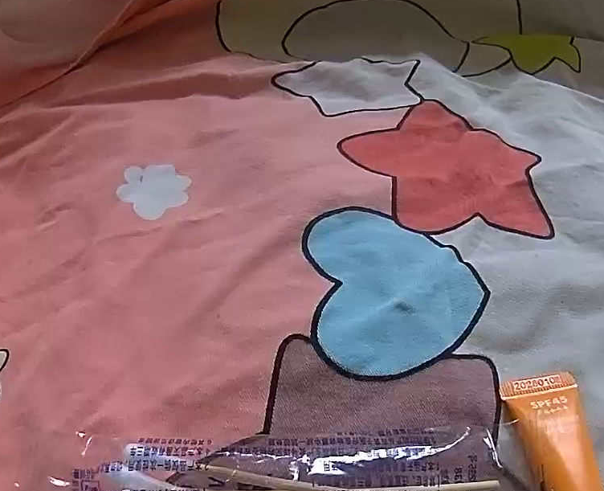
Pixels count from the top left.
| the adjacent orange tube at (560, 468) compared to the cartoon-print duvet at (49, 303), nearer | The adjacent orange tube |
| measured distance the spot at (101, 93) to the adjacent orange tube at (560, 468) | 247 millimeters |
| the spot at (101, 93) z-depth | 230 millimeters |
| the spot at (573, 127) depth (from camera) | 209 millimeters |
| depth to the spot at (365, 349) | 134 millimeters |
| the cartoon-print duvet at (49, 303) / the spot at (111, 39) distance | 183 millimeters |
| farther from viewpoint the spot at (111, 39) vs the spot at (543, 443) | The spot at (111, 39) |
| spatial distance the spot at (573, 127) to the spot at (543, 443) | 163 millimeters |
